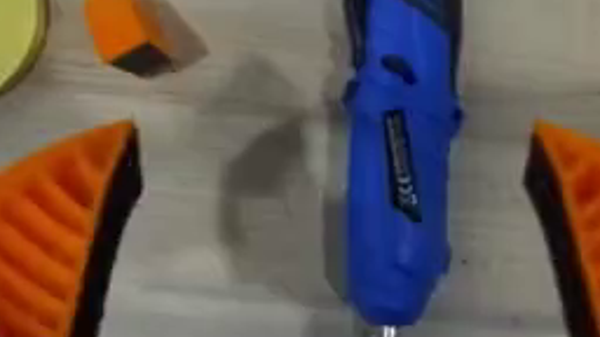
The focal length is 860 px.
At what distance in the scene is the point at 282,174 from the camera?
0.423 metres

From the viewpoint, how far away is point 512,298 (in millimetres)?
428

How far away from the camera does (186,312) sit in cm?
42.6

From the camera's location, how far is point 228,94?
0.421 meters

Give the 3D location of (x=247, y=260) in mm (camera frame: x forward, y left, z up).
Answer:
(425, 26, -45)

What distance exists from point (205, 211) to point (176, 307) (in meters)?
0.048

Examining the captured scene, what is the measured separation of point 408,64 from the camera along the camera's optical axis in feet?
1.256

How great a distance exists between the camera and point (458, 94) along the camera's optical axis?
0.423 m

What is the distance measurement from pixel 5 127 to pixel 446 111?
0.698 ft

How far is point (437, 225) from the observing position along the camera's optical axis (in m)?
0.386

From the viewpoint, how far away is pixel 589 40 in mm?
423

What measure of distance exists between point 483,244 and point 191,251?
5.66 inches

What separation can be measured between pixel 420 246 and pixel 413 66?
80mm

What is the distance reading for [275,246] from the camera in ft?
1.395

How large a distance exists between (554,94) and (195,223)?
0.189 metres

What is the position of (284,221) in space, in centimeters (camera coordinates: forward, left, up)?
(42.4, 0.7, -2.5)

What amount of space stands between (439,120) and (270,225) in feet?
0.327

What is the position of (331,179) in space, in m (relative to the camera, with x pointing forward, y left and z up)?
(0.424, -0.016, -0.005)
